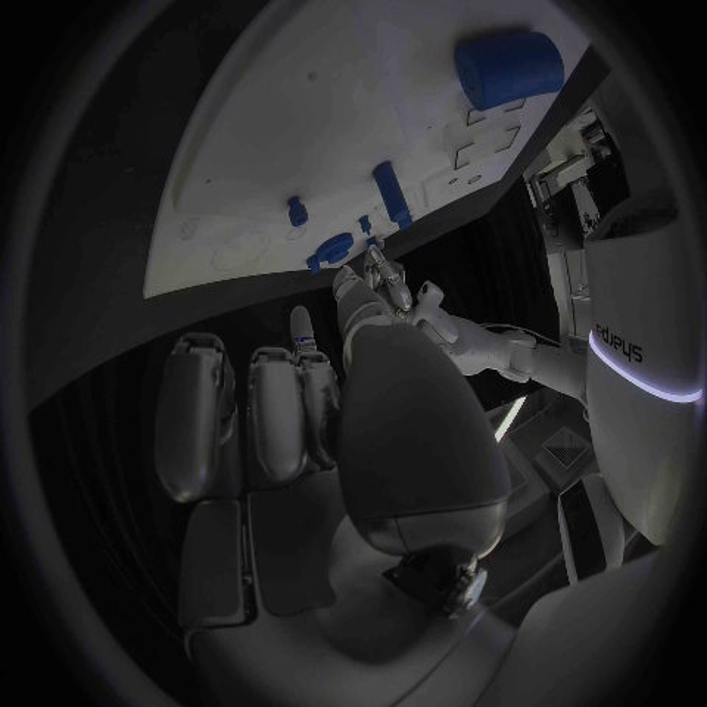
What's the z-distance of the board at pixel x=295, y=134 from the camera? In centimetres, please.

It's 7.2 centimetres away.

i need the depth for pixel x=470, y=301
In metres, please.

That's 1.155 metres.

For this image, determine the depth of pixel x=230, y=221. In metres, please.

I'd estimate 0.125 metres.

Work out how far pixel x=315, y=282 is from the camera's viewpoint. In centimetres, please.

Estimated at 48.8 centimetres.

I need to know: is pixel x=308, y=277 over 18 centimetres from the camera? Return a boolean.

True

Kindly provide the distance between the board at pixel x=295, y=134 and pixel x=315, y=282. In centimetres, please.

Estimated: 42.5 centimetres.

